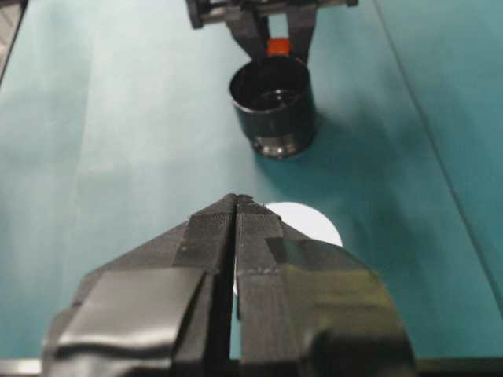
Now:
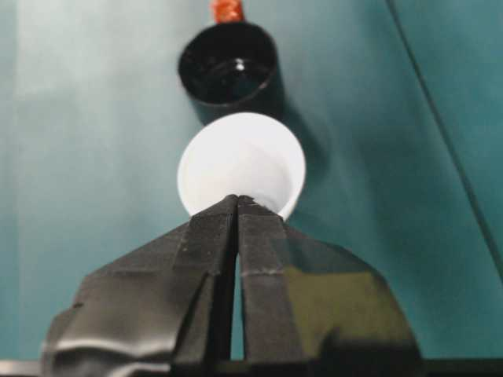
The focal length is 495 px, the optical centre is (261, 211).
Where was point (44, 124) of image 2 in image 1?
[99, 199]
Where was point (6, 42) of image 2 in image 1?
[76, 127]
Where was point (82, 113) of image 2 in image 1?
[135, 192]
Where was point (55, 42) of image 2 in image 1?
[119, 130]
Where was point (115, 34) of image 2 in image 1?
[174, 126]
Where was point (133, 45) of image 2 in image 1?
[188, 136]
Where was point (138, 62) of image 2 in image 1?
[192, 151]
